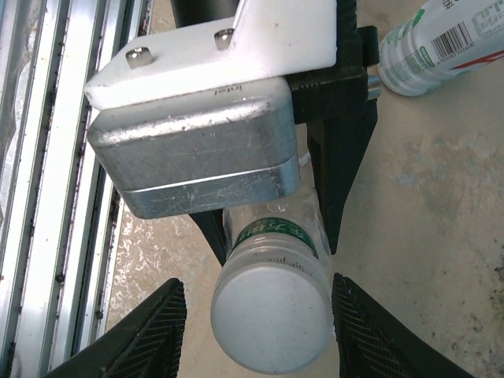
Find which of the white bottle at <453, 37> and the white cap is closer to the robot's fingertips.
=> the white cap
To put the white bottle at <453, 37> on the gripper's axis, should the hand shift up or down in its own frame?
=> up
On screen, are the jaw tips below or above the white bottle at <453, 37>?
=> below
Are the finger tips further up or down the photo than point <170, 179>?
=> down
